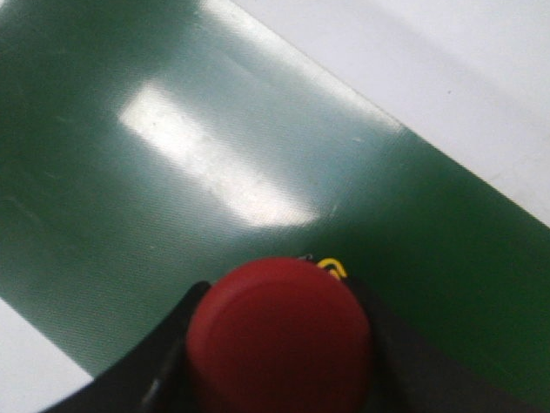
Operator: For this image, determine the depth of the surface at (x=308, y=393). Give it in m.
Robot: about 0.091 meters
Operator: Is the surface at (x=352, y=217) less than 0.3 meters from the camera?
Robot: yes
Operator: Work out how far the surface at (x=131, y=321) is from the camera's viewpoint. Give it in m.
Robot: about 0.162 meters
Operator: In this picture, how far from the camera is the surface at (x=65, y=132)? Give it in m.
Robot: about 0.170 meters
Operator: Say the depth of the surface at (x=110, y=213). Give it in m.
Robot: about 0.166 meters
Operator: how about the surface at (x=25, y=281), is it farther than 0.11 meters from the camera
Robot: yes
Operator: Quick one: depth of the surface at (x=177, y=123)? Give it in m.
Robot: about 0.168 meters
